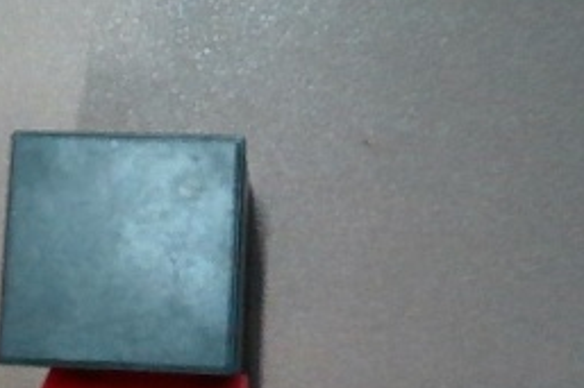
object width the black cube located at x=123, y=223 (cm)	3.6
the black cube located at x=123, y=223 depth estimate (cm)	13.1
